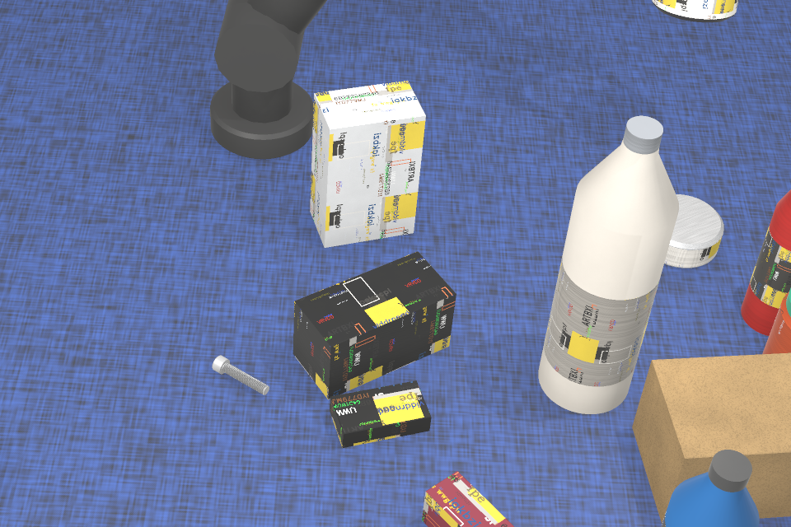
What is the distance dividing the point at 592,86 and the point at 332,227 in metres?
0.427

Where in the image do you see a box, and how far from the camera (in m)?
[366,162], 1.407 m

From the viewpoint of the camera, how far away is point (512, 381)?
1.360m

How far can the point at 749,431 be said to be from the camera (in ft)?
3.967

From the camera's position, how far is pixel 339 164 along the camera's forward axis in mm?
1397

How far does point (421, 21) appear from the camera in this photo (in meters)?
1.775

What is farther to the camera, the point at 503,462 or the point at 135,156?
the point at 135,156

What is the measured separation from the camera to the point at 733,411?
1.224 metres

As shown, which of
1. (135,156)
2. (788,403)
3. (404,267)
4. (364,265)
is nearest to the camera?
(788,403)

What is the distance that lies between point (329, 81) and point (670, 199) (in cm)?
60.1

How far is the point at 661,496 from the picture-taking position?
125.0 centimetres

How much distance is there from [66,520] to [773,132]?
0.930 meters

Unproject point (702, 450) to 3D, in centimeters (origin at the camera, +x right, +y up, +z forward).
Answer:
(25.7, -15.7, 119.1)

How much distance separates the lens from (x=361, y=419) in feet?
4.220

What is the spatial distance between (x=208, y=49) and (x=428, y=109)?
278 millimetres

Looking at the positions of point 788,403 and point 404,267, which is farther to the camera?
point 404,267

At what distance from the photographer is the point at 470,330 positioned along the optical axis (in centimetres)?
140.4

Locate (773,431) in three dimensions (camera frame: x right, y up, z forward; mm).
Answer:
(322, -144, 1211)
